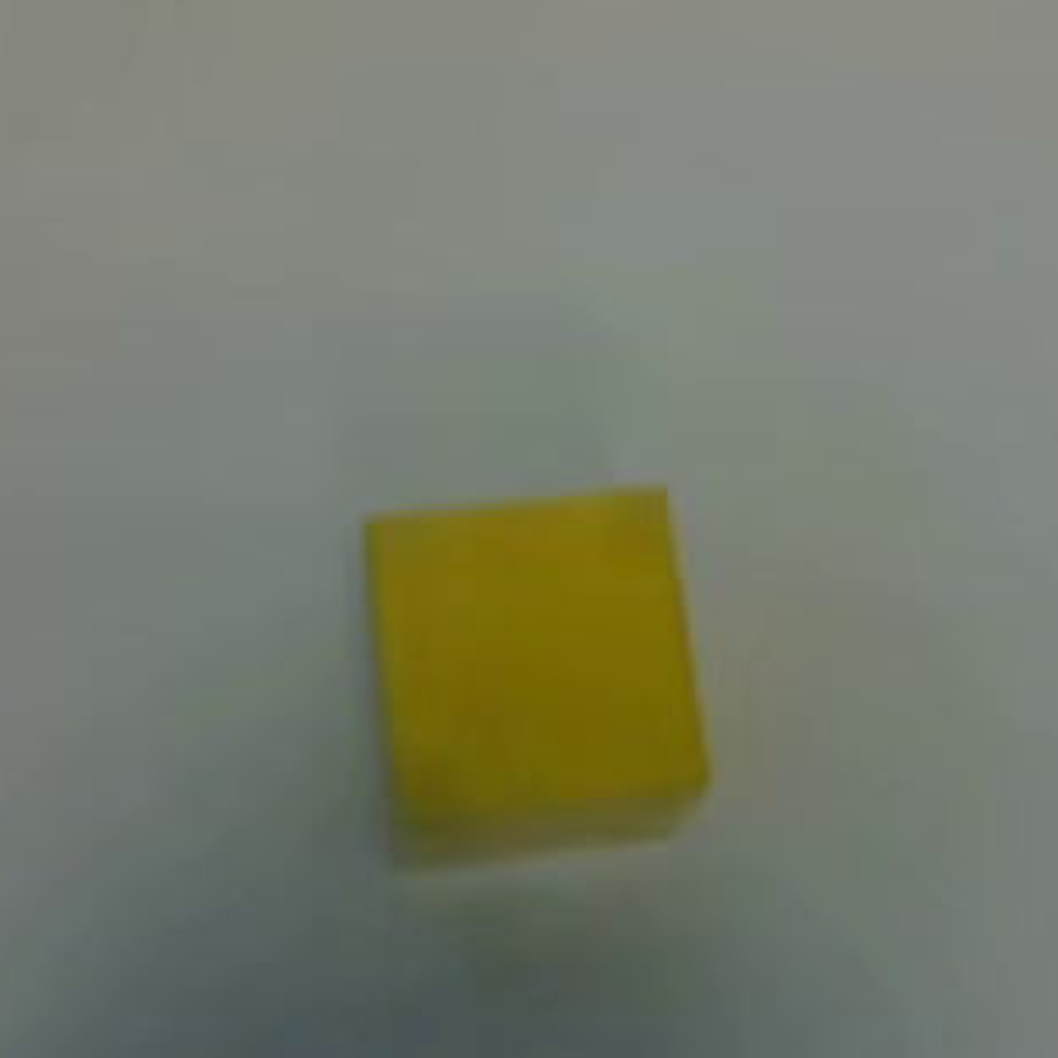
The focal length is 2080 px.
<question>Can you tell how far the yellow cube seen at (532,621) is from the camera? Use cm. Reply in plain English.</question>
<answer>The estimated depth of the yellow cube seen at (532,621) from the camera is 27.6 centimeters.</answer>
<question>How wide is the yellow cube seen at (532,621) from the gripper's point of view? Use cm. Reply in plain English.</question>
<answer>The physical width of the yellow cube seen at (532,621) comes out to 4.1 centimeters.</answer>
